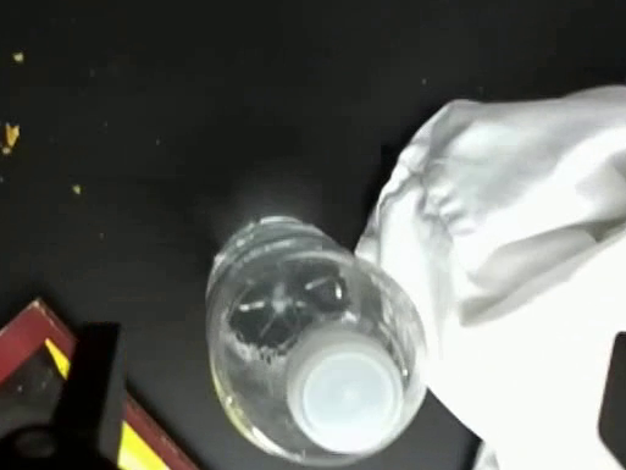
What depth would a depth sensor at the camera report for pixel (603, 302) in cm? around 37.2 cm
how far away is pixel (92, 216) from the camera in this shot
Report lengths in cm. around 39.8 cm
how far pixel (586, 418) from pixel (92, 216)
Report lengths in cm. around 22.7 cm
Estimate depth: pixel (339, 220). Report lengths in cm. around 41.2 cm
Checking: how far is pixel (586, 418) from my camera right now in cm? around 38.2 cm
